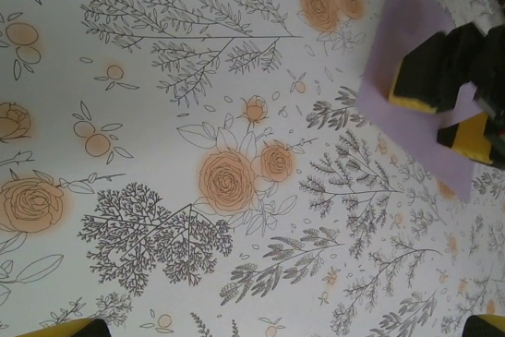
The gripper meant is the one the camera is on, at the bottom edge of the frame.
- In the end effector's frame, what displacement reaches the lilac paper at (414, 16)?
- 13.9 centimeters to the right, 8.4 centimeters up, 35.3 centimeters forward
